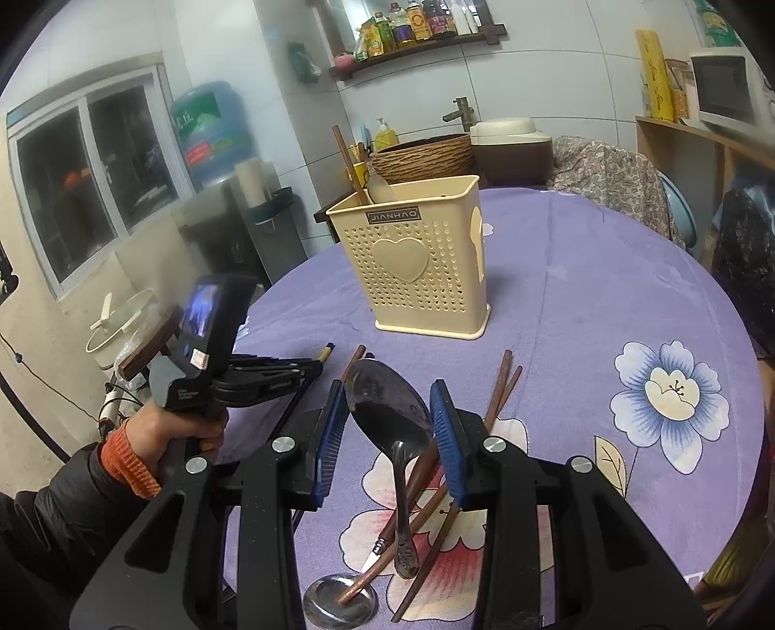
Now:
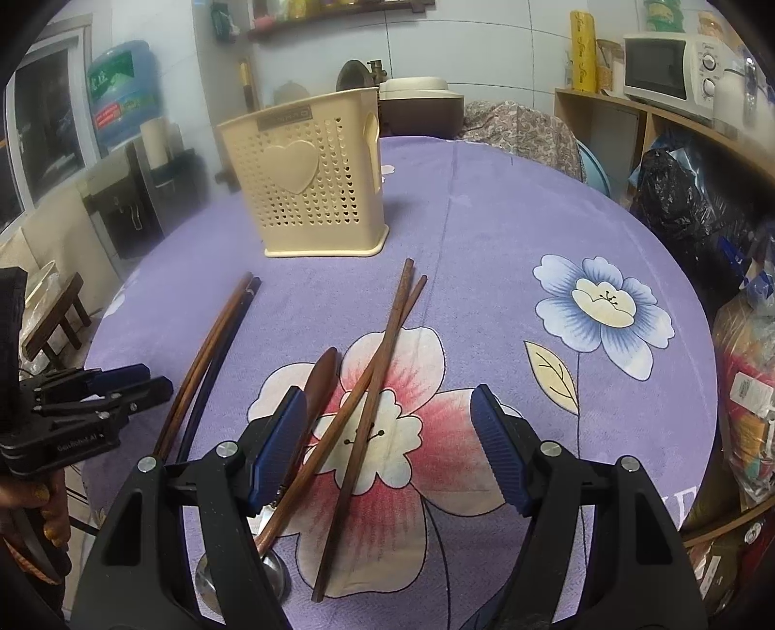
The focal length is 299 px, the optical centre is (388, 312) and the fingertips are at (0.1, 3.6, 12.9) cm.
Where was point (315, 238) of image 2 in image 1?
[424, 319]
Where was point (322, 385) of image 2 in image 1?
[428, 467]
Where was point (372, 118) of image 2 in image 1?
[474, 214]
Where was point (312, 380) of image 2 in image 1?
[420, 461]
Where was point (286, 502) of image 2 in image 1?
[389, 553]
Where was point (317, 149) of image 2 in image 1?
[426, 247]
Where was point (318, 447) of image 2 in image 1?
[420, 514]
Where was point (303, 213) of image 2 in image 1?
[414, 298]
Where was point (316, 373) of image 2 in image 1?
[424, 457]
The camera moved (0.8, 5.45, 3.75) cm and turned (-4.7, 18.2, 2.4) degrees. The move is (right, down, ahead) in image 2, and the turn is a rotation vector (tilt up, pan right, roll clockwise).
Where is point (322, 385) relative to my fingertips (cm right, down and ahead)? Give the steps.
Match in image 1: (428, 467)
Lens distortion: too large to triangulate
Estimated depth ~ 17.1 cm
Right of the camera ~ -3.9 cm
Down from the camera ~ 4.4 cm
From the fingertips = (right, down, depth) - fingertips = (-3.9, 4.4, 17.1) - (0.1, 3.6, 12.9) = (-4.0, 0.8, 4.2) cm
Would closing now pinch that exact spot? no
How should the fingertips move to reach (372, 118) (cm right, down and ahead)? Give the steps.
Match in image 1: (474, 214)
Lens distortion: too large to triangulate
Estimated depth ~ 21.5 cm
Right of the camera ~ -1.4 cm
Down from the camera ~ -16.5 cm
From the fingertips = (right, down, depth) - fingertips = (-1.4, -16.5, 21.5) - (0.1, 3.6, 12.9) = (-1.5, -20.1, 8.6) cm
Would closing now pinch that exact spot? no
